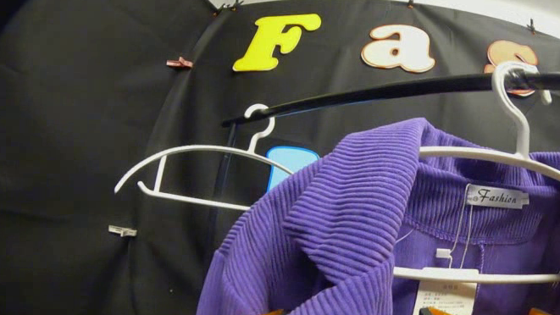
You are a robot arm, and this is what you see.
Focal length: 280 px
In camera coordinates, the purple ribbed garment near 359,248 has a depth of 10.8 centimetres.
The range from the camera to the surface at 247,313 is 13.0 centimetres.
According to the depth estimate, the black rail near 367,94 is 27.3 centimetres from the camera.
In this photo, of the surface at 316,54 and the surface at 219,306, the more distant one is the surface at 316,54.
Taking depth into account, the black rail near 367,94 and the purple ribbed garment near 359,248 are 21.4 centimetres apart.
